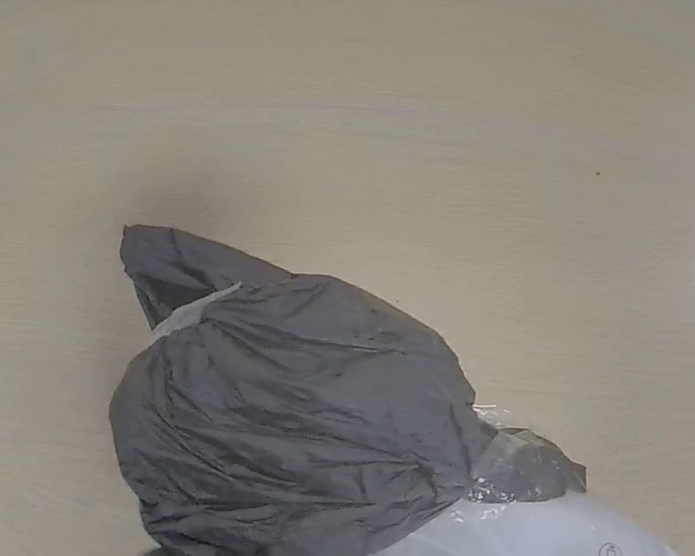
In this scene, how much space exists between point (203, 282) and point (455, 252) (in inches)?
5.73

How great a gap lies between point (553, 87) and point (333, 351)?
278mm

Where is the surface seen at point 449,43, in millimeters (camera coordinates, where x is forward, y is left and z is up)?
(289, -75, 156)

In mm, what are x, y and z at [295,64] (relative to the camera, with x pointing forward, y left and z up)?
(263, 27, 133)

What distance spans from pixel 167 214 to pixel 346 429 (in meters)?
0.166

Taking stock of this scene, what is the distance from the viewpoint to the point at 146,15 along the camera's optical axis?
27.2 cm

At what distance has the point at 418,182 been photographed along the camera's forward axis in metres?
0.238

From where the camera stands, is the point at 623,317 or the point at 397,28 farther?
the point at 397,28

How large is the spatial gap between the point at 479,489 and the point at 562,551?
0.031 metres

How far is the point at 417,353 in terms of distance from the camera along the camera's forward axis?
0.103m

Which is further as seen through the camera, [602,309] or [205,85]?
[205,85]

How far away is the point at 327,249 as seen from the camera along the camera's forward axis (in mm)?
215

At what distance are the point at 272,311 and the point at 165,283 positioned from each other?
36 millimetres

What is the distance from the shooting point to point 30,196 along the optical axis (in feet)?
0.672

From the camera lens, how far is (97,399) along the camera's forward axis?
0.558ft

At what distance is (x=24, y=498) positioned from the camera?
0.479 ft

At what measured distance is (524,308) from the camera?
21.7cm

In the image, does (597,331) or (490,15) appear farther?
(490,15)

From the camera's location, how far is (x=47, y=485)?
0.494 feet

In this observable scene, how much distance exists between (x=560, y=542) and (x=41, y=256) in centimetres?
25.0

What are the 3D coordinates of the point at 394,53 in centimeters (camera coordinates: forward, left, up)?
(27.7, -3.5, 14.3)
